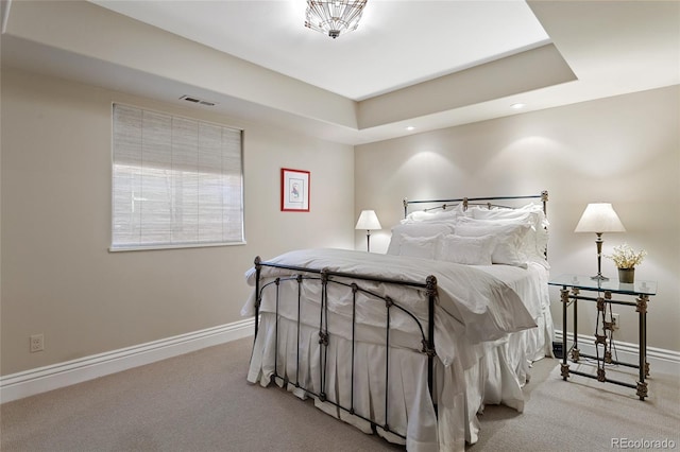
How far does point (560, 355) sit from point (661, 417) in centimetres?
100

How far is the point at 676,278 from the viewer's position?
2863mm

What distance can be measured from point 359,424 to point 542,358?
2.07m

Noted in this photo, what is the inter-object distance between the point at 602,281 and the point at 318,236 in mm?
3166

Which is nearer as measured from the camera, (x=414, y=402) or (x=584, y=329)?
(x=414, y=402)

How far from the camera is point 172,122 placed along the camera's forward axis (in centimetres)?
341

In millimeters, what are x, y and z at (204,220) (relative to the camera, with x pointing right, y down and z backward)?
(-1429, -62, -3668)

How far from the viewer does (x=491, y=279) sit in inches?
82.0

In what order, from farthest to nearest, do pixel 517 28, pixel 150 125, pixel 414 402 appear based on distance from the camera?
1. pixel 150 125
2. pixel 517 28
3. pixel 414 402

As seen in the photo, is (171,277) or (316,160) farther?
(316,160)

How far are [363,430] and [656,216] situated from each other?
2983mm

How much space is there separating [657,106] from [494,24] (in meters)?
1.60

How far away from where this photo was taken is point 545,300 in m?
3.19

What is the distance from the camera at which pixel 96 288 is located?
2.91 meters

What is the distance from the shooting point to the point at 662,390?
2.55 meters

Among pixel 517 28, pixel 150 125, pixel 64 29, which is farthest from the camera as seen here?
pixel 150 125

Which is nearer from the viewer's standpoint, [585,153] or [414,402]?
[414,402]

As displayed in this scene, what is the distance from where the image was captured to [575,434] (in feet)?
6.66

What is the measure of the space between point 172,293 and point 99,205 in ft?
3.37

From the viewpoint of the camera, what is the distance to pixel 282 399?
244 centimetres

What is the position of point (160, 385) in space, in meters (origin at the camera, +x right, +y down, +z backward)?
(-1.38, 1.24, -2.69)

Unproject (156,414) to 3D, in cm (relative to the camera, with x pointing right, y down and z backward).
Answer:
(-120, 123, -227)

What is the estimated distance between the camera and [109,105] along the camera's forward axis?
2986 millimetres
